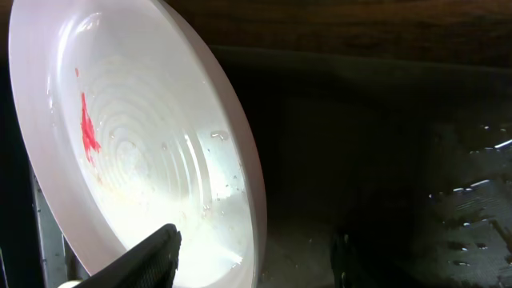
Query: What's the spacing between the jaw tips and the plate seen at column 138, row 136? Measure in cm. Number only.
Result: 8.0
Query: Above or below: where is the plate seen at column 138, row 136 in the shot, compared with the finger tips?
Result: above
